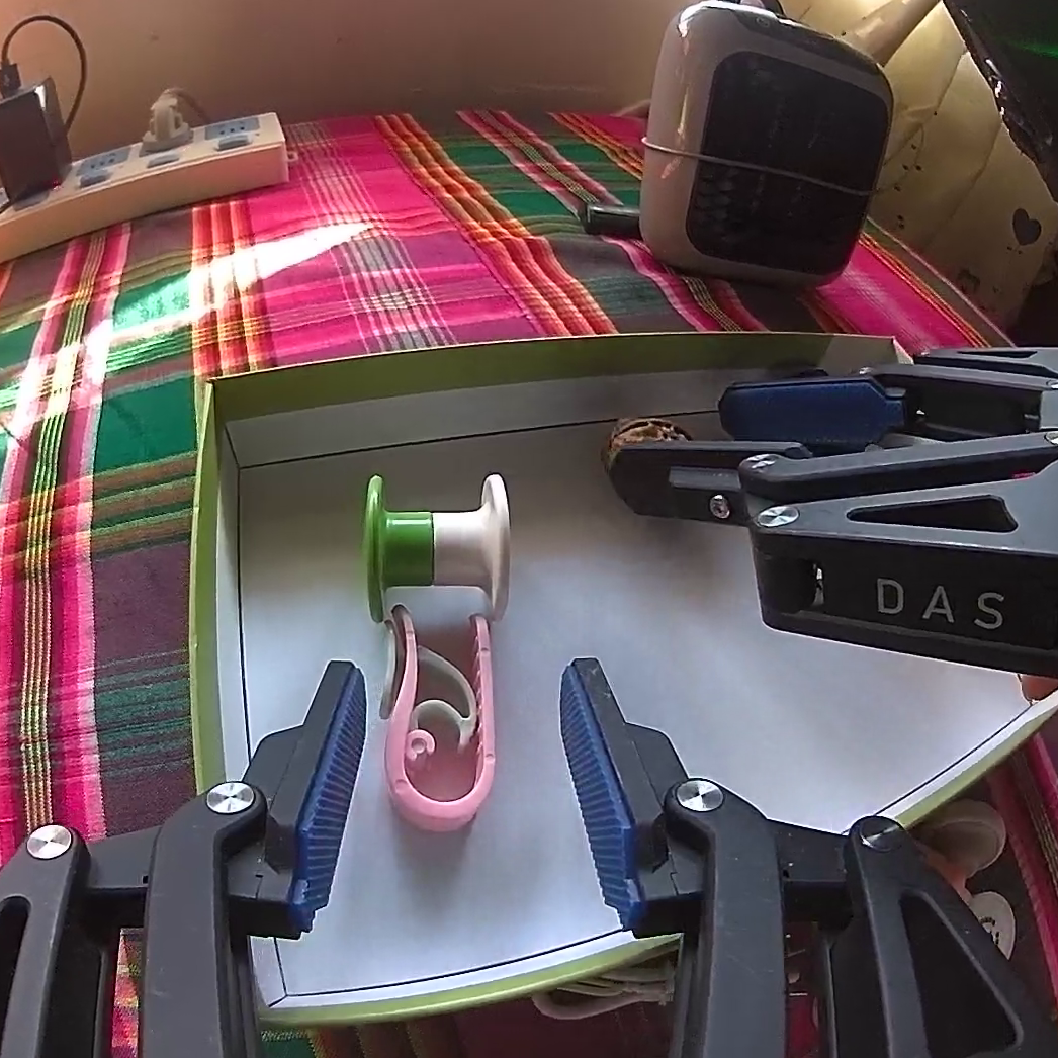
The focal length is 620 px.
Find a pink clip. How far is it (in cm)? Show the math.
Pixel: (440, 742)
Endpoints: (391, 719), (492, 716)
Size in pixels = sqrt((492 - 391)^2 + (719 - 716)^2) = 101 px
True size ≈ 2.0 cm
Depth = focal length * true size / size in pixels = 620 * 2.0 / 101 = 12.3 cm
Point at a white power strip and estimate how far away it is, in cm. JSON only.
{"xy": [227, 158], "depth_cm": 28.0}
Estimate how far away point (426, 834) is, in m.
0.121
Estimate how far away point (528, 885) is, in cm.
11.5
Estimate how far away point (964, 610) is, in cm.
6.1
